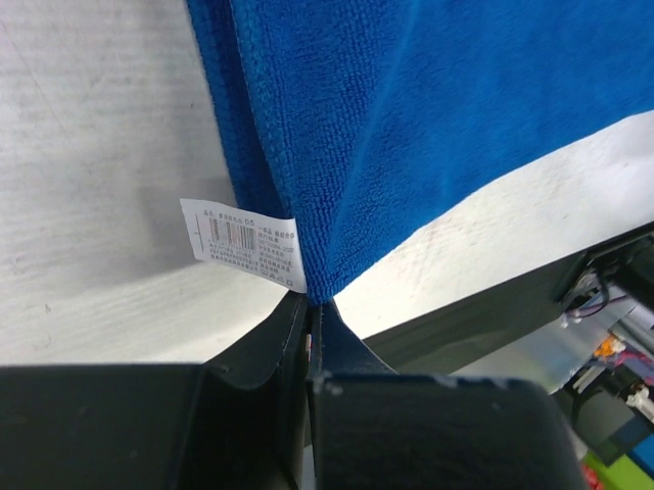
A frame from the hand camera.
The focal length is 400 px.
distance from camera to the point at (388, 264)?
Approx. 22.1 cm
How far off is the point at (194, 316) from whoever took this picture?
Approx. 17.1 cm
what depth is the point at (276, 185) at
Approx. 13.4 cm
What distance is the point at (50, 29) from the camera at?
Approx. 8.9 cm
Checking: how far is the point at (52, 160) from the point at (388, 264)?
Approx. 16.0 cm
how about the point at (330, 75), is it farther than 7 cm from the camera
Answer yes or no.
Yes
